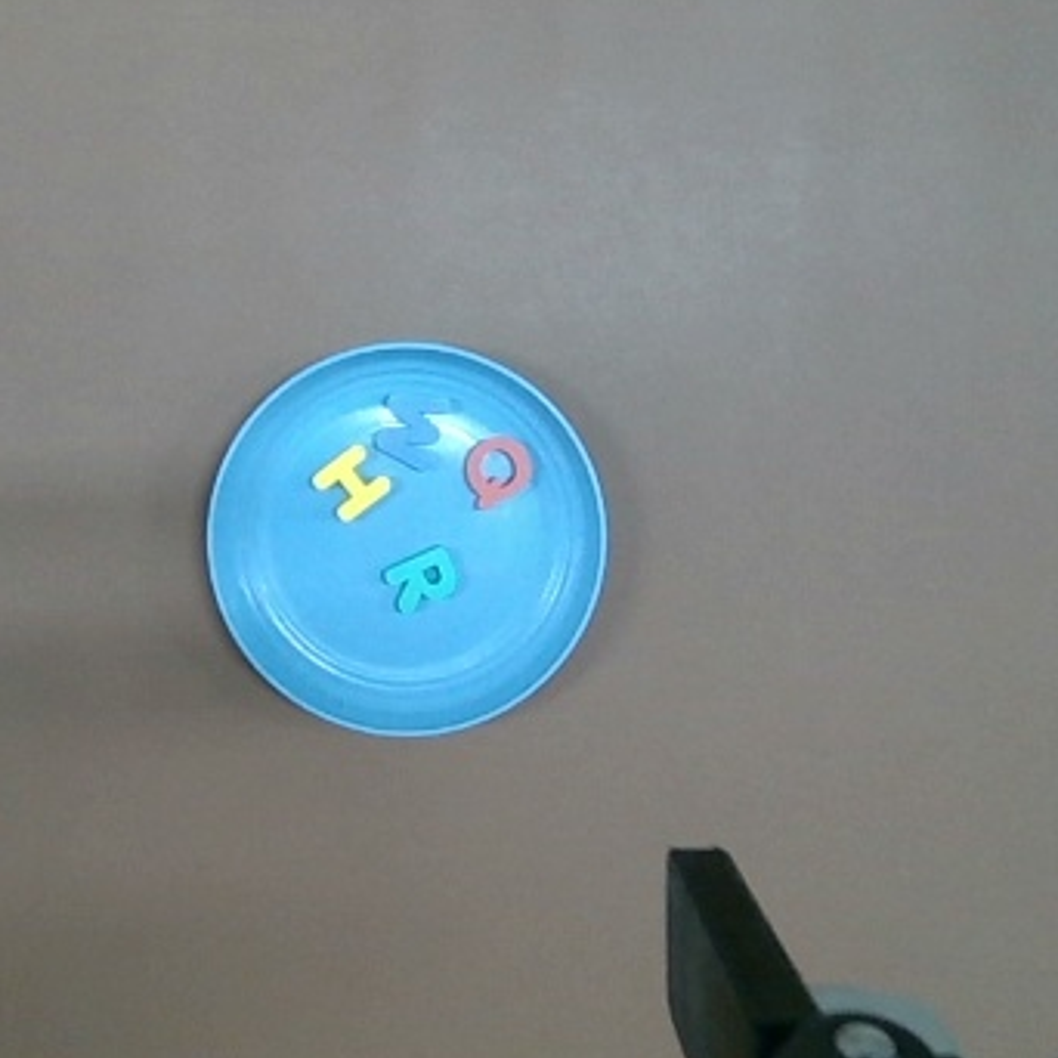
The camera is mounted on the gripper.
breadth of the blue plate seen at 406,542	0.197 m
camera range to the blue plate seen at 406,542	0.613 m
